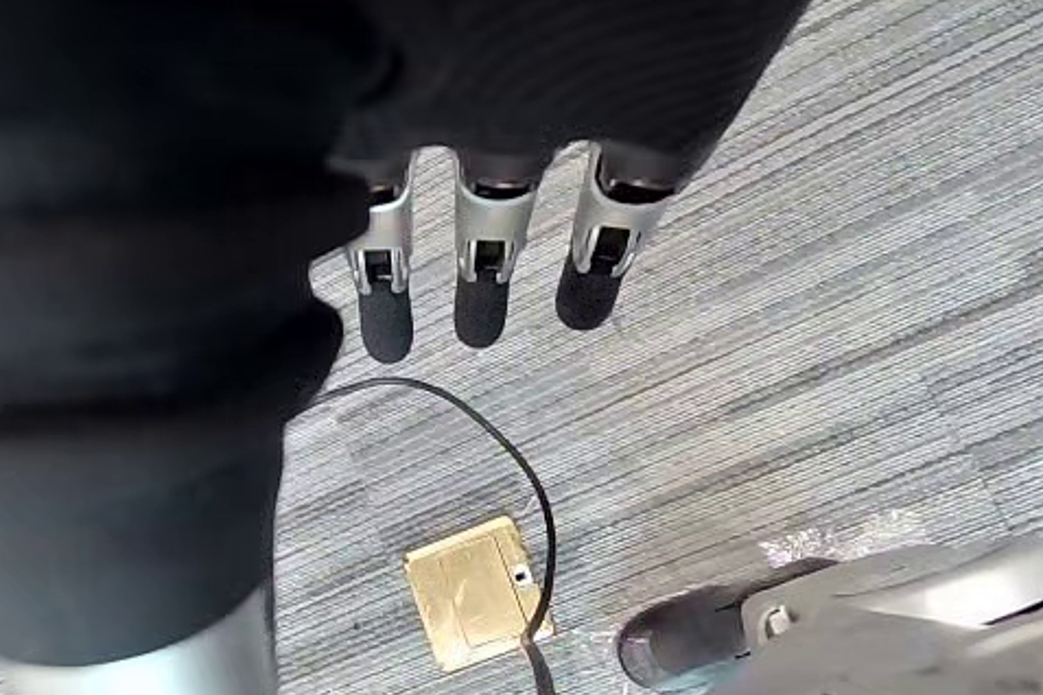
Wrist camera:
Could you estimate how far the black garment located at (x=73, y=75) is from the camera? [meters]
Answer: It's roughly 0.04 m from the lens.
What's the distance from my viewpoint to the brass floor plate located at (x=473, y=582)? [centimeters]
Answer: Somewhere near 60 cm.
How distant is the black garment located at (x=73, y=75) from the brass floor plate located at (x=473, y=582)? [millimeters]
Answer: I get 590 mm.
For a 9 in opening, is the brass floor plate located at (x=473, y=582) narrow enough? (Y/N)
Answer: Y
